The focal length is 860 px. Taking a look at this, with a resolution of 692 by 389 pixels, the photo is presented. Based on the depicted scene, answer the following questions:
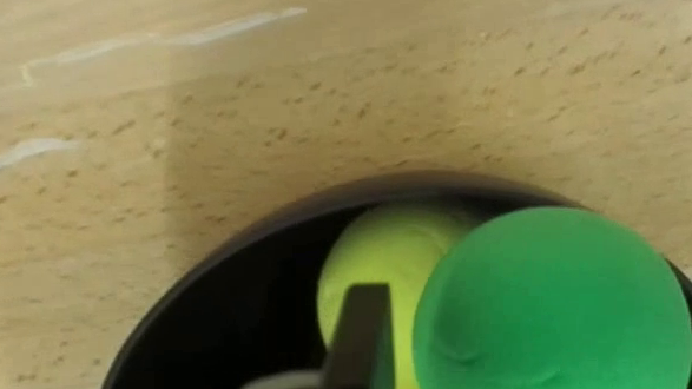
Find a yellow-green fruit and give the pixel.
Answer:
[355, 256]

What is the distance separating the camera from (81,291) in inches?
11.67

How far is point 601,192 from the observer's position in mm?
280

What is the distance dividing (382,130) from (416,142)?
1.1cm

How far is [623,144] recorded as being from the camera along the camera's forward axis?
275 mm

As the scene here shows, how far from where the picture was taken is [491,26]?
0.877 ft

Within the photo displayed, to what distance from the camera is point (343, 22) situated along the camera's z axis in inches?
10.56

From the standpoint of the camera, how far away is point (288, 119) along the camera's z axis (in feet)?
0.91

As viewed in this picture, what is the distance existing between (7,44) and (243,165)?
72 millimetres

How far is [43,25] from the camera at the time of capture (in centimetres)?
27.3

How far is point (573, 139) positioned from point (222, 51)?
0.11 meters

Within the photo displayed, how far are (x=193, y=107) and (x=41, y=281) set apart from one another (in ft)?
0.25

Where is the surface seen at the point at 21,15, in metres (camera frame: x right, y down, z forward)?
(-0.089, -0.049, 0.273)

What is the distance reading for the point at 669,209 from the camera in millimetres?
280

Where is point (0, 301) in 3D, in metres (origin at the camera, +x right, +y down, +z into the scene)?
(-0.108, 0.035, 0.298)

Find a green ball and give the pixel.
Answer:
[562,345]
